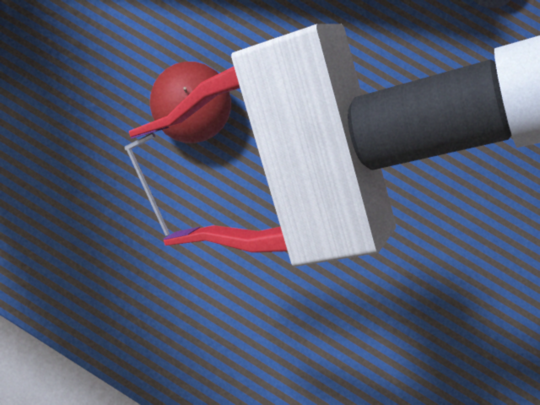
Can you tell how far the hex key at (x=143, y=180) is from the camera, in inches? Number only. -> 15.9
Checking: how far is pixel (x=211, y=350) from my camera right now, in inches? Number only. -> 24.1
How far back from the lens is pixel (x=208, y=136), in inches? Number only. -> 23.6
